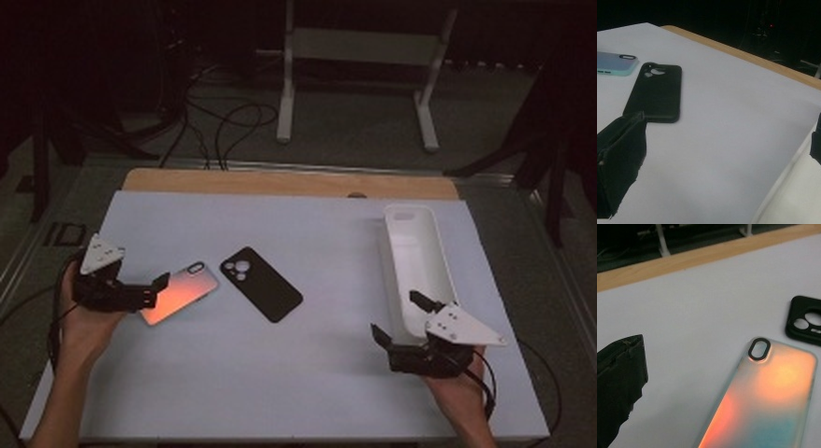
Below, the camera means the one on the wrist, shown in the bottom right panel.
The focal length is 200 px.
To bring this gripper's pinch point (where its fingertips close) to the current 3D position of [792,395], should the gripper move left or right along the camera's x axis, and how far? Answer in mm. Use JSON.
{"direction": "right", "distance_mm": 60}

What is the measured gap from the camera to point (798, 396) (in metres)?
0.19

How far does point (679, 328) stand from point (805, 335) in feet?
0.50

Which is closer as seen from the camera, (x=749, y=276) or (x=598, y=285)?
(x=749, y=276)

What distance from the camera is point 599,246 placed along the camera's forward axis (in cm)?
175.1

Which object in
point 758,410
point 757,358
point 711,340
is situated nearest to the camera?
point 758,410

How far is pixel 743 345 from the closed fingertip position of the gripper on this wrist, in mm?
122

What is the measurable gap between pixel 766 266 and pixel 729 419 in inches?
10.36

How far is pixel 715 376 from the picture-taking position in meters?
0.21

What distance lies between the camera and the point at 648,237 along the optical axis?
1.89 m

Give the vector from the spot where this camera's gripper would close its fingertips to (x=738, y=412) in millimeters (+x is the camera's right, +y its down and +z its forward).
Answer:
(7, 62, 69)

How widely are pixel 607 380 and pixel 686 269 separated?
0.31m

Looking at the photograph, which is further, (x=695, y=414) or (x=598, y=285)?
(x=598, y=285)

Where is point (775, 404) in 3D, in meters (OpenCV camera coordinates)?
(0.062, 0.064, 0.183)

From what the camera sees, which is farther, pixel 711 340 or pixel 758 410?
pixel 711 340

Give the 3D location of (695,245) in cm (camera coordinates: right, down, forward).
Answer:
(-11.3, -78.9, 177.0)

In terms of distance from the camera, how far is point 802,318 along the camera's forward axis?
0.24 meters

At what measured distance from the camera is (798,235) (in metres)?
0.45

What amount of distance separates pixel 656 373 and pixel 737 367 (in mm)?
86

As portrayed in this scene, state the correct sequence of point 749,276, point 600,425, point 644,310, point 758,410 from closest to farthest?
point 600,425 < point 758,410 < point 644,310 < point 749,276

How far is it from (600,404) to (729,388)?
147mm

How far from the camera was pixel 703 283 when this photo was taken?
12.51 inches

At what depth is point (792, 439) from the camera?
163 millimetres

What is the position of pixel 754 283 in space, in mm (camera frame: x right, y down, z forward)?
(71, -82, 309)

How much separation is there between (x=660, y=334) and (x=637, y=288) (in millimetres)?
108

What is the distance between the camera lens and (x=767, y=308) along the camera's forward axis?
0.888ft

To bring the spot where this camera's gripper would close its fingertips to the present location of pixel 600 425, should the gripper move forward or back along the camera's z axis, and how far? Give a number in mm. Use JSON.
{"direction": "back", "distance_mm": 47}
